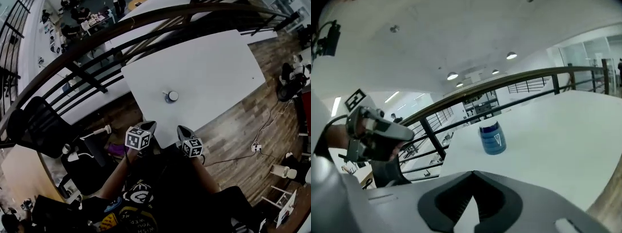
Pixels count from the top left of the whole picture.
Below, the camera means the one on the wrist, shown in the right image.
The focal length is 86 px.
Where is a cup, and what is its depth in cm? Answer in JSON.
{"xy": [492, 138], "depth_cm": 23.3}
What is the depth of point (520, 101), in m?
0.716
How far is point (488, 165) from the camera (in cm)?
23.2
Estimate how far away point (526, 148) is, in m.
0.231
